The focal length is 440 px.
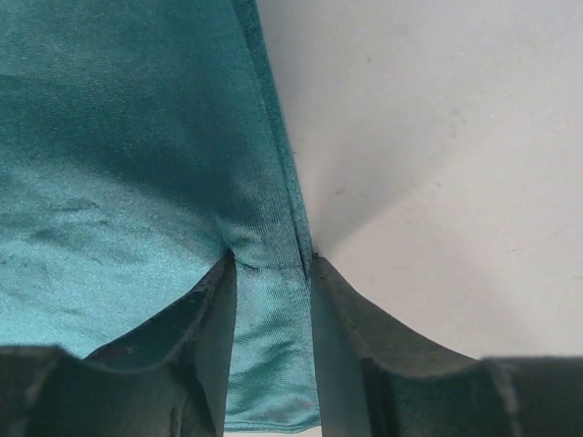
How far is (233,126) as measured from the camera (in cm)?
11.6

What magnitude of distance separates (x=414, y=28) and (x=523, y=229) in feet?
0.250

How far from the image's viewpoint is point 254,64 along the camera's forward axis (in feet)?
0.345

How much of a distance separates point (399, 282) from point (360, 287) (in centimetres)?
1.4

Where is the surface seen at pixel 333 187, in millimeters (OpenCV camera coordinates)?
(12, -9, 131)

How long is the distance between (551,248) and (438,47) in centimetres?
8.2

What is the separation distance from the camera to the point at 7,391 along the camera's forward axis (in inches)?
1.21

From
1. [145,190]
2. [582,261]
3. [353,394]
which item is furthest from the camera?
[582,261]

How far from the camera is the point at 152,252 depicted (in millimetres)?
146

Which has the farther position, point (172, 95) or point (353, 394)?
point (172, 95)

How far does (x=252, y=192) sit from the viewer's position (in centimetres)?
12.9

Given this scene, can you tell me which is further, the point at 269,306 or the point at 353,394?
the point at 269,306

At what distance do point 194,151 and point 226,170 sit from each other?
11 millimetres

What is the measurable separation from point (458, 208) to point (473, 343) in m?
0.073

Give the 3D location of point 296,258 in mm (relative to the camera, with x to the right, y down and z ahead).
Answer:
(1, 13, 147)

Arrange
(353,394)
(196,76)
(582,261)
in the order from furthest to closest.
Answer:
(582,261) > (196,76) > (353,394)

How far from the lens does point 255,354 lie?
0.601 feet

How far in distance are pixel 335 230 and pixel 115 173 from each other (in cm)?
6.9

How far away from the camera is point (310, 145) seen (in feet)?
0.400

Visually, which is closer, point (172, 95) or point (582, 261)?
point (172, 95)

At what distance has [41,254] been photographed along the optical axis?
0.148 m

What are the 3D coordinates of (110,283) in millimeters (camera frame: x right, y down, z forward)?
(-66, 24, 157)

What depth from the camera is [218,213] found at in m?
0.135
